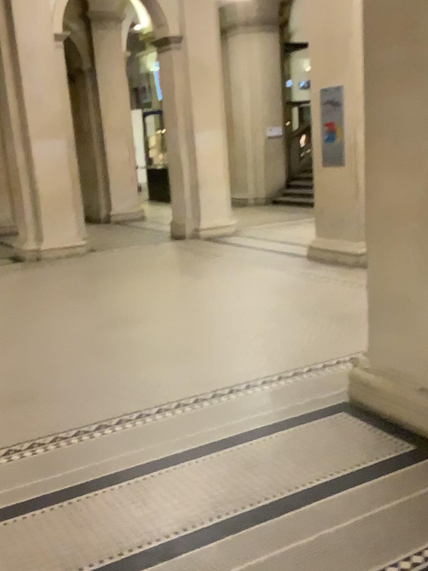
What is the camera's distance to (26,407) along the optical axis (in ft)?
14.2

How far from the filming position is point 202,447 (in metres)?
3.60

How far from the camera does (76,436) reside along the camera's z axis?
12.6 feet

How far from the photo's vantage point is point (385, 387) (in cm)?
379

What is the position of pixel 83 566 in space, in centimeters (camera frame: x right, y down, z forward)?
(-49, 106, 263)

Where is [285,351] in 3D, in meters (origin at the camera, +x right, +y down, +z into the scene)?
(0.51, 0.47, 4.97)

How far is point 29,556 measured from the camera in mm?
2730

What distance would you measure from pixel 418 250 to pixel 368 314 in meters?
0.51

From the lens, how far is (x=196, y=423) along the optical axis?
391cm

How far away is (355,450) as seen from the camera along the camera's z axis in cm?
344

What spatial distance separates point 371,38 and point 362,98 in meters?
0.30

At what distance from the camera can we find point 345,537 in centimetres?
268

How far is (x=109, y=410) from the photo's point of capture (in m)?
4.18

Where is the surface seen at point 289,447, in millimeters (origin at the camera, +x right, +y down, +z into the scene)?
(382, 823, 3530)
